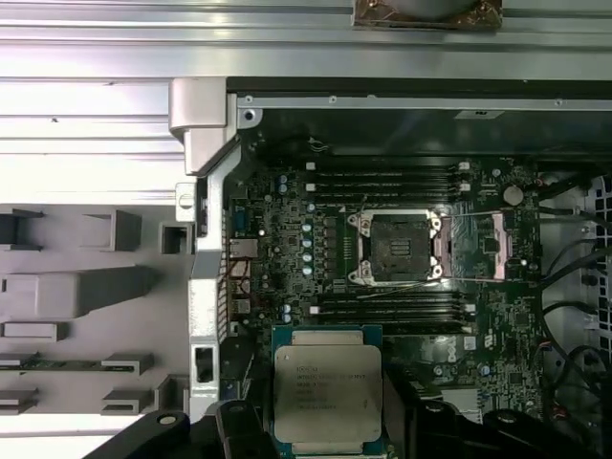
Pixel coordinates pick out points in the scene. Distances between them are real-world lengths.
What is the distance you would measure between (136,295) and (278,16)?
322 millimetres

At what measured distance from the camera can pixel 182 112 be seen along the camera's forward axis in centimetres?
22.3

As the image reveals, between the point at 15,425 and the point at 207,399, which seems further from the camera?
the point at 15,425

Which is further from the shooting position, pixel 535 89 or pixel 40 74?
pixel 40 74

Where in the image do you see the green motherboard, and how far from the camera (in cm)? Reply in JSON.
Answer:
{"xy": [288, 240], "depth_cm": 37.2}

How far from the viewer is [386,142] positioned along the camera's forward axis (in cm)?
33.6

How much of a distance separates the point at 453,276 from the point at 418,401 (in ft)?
0.914

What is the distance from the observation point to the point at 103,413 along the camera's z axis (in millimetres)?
354

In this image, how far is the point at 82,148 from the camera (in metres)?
0.388

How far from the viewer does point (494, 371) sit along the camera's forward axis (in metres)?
0.372

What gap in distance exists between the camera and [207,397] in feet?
0.708

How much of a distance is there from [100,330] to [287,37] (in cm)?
35.7

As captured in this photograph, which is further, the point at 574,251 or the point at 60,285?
the point at 574,251

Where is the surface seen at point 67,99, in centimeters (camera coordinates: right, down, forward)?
(-24.7, -14.1, 39.0)

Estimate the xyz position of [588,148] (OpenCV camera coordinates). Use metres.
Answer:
(0.262, -0.080, 0.345)

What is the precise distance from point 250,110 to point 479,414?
1.146ft

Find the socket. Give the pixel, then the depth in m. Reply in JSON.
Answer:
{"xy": [397, 249], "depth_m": 0.372}

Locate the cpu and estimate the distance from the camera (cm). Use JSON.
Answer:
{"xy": [327, 387], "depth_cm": 15.1}

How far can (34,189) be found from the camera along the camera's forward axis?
0.385 meters

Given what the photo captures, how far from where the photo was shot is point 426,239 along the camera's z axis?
371mm
